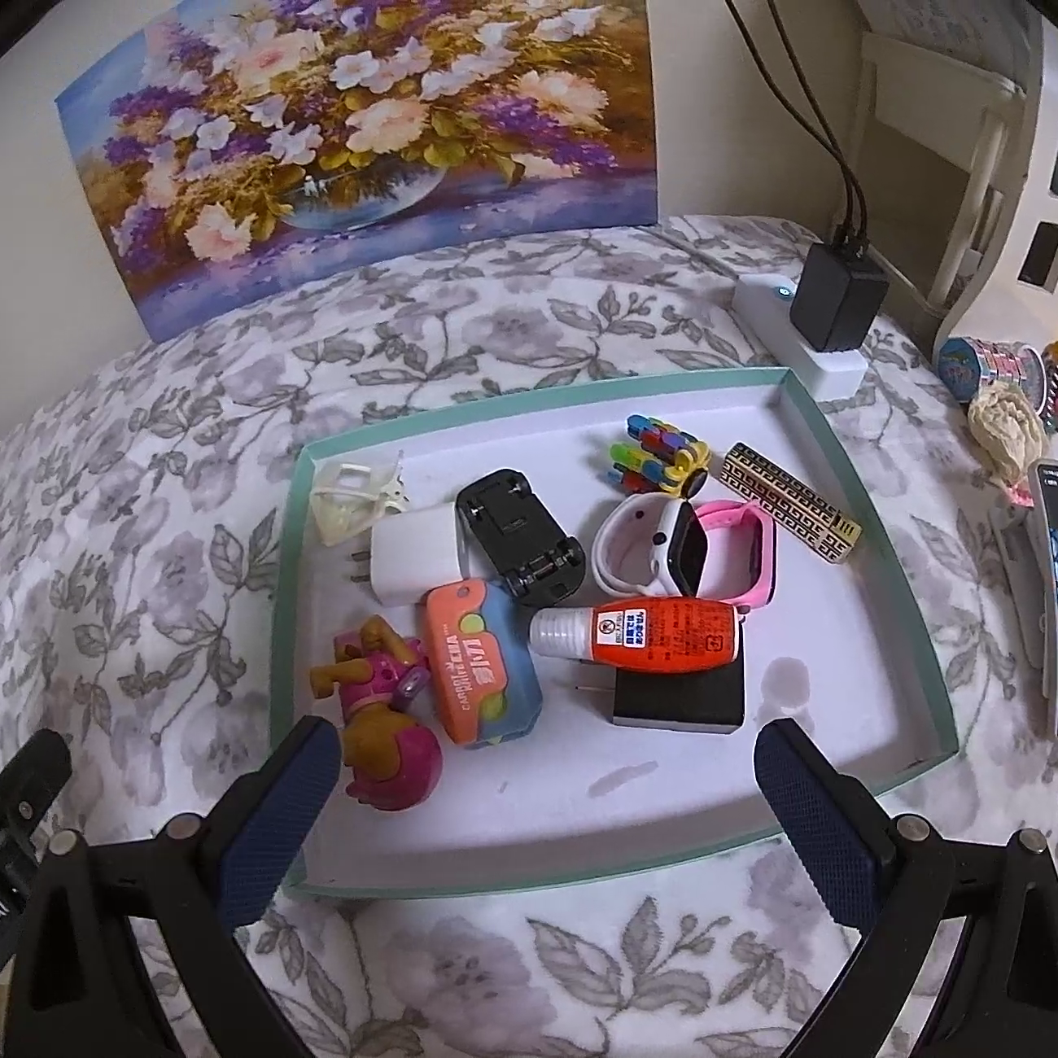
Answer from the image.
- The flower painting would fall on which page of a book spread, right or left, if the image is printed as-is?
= left
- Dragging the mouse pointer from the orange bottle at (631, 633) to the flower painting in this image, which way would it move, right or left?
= left
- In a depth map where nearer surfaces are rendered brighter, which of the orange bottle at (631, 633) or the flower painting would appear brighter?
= the orange bottle
